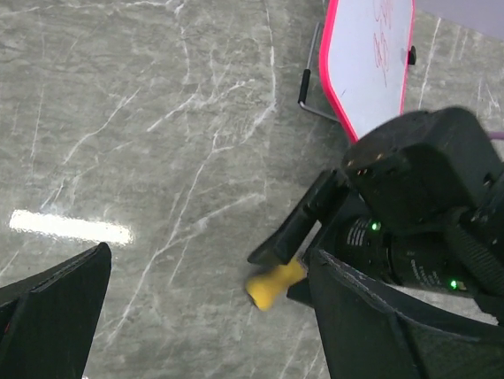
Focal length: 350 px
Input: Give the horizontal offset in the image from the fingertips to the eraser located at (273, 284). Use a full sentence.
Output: The sideways correction needed to align the end effector with the eraser located at (273, 284) is 6.4 cm right.
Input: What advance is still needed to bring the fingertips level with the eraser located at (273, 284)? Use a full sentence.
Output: Measured along the approach axis, the fingertips are short of the eraser located at (273, 284) by 11.4 cm.
